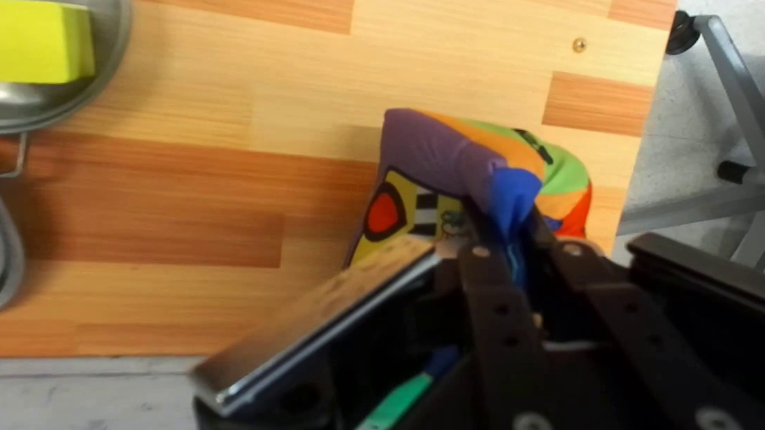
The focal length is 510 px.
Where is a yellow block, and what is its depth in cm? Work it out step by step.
Pixel: (30, 39)
Opposite edges: (34, 0), (34, 84)
Apparent size = 84 - 0 = 84 px
True size ≈ 3.0 cm
Distance = focal length * true size / apparent size = 510 * 3.0 / 84 = 18.2 cm
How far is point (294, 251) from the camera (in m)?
0.270
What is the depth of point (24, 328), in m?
0.247
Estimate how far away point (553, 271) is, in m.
0.122
